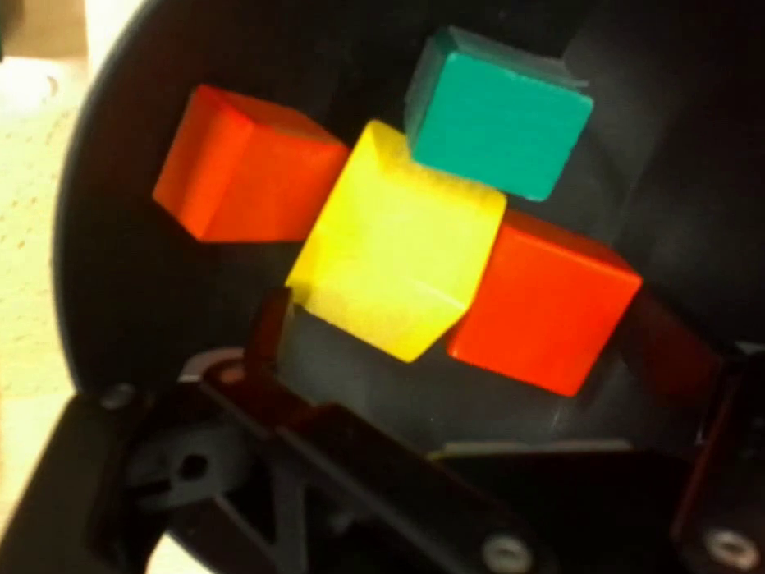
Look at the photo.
For the red-orange block at <547, 307>, is its width over 3in?
[1] No
[2] Yes
Answer: 1
which one closer to camera, the green block at <502, 122> or the red-orange block at <547, 307>?
[1] the red-orange block
[2] the green block
Answer: 2
Looking at this photo, what's the depth of the yellow block at <400, 250>?
[1] 2.7in
[2] 5.8in
Answer: 2
Measure the red-orange block at <547, 307> to the yellow block at <400, 250>, straight line.
[1] 1.6in
[2] 1.1in
Answer: 1
